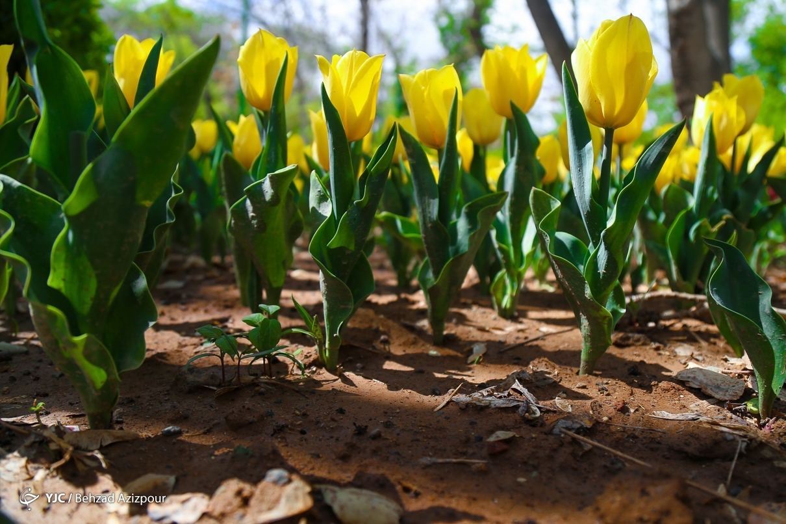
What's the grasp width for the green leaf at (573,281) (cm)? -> Roughly 3.8 centimetres.
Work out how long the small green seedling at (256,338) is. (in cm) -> around 8.3 centimetres
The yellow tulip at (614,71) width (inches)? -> I'd estimate 2.0 inches.
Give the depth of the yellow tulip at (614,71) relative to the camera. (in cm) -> About 42.5 centimetres from the camera.
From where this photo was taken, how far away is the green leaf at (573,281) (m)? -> Roughly 0.446 metres from the viewpoint.
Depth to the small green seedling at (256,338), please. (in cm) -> I'd estimate 44.1 centimetres.
